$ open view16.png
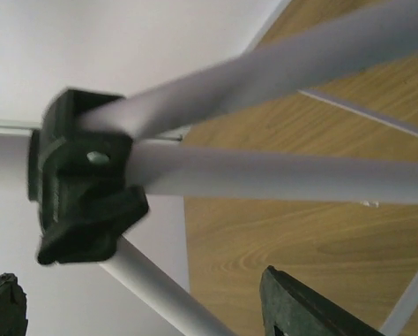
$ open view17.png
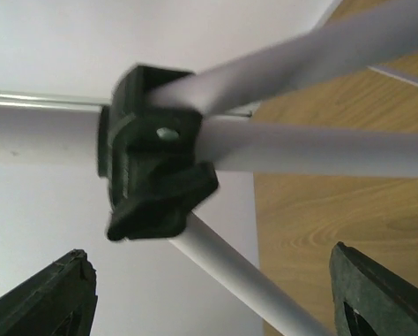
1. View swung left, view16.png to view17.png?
yes
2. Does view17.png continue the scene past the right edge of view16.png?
no
